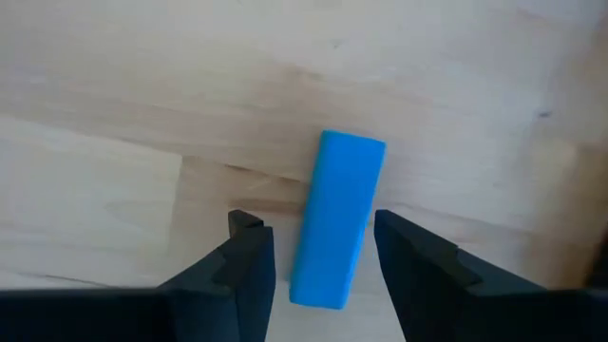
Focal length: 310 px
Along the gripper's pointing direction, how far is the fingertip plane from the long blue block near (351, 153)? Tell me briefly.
0.020m in the pointing direction.

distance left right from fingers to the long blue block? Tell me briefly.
0.008m to the right.

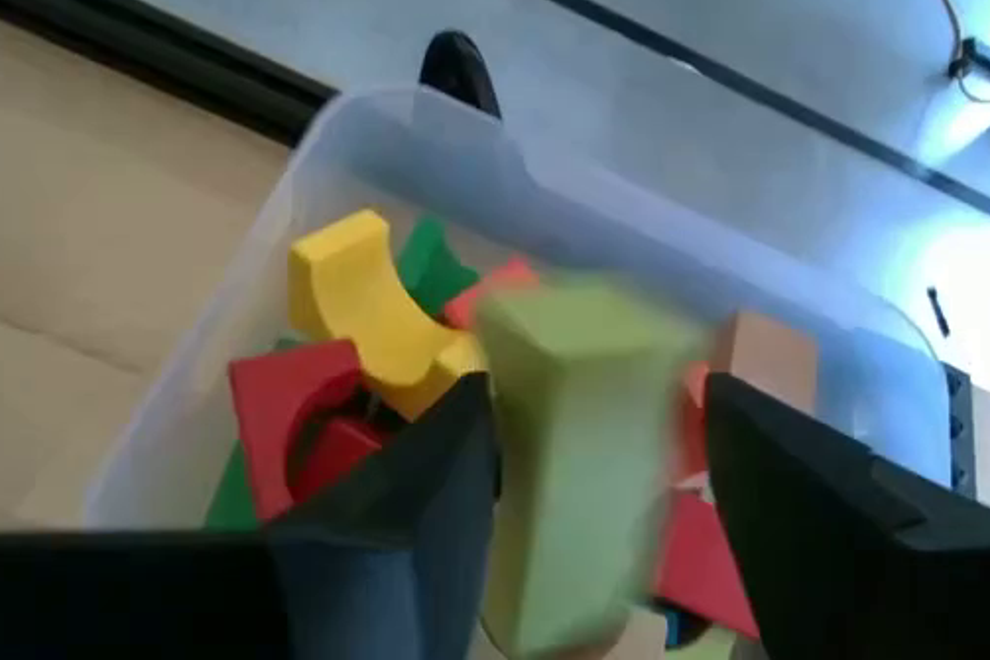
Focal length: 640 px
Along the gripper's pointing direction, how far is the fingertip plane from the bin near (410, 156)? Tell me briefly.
0.105m in the pointing direction.

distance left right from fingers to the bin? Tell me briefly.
0.051m to the left.

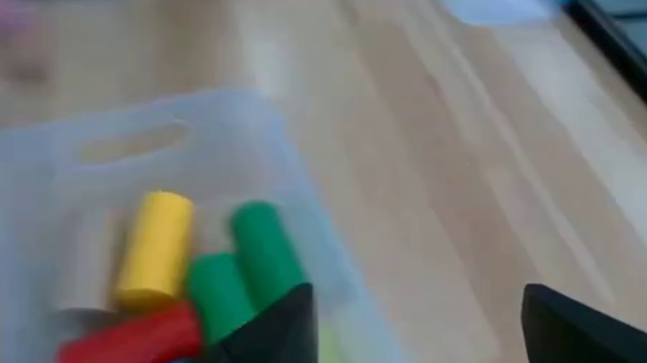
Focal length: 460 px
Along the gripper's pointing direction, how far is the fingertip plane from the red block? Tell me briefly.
0.079m in the pointing direction.

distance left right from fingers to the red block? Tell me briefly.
0.132m to the left.

